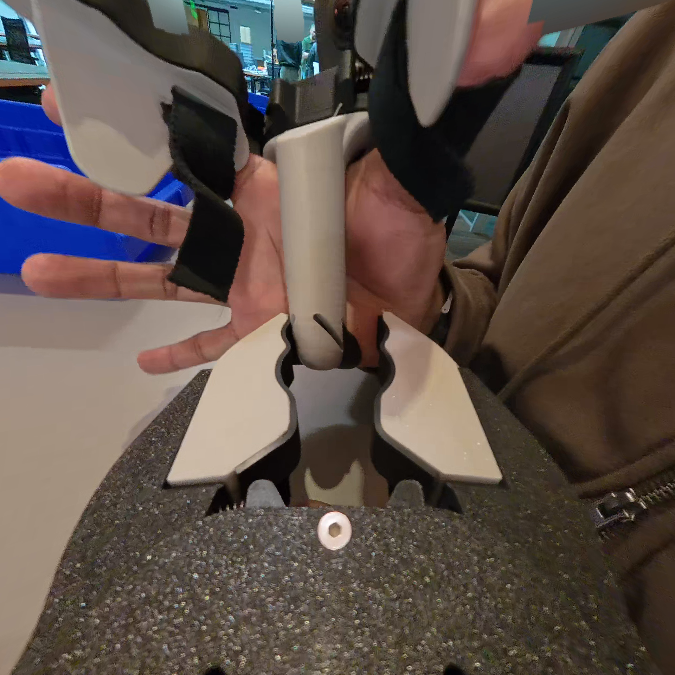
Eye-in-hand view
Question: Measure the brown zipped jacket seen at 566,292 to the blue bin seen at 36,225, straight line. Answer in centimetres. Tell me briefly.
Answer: Close to 37.1 cm.

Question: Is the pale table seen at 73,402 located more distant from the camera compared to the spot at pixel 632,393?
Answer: Yes.

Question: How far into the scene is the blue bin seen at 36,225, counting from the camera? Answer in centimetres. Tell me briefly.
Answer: Maybe 22.9 cm.

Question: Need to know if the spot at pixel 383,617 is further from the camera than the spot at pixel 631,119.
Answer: No.

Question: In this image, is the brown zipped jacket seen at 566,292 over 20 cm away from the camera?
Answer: No.

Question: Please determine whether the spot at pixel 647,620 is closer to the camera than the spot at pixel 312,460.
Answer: Yes.

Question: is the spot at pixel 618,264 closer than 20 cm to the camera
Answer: Yes.

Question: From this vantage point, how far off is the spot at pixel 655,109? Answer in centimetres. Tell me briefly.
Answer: I'd estimate 12.6 cm.

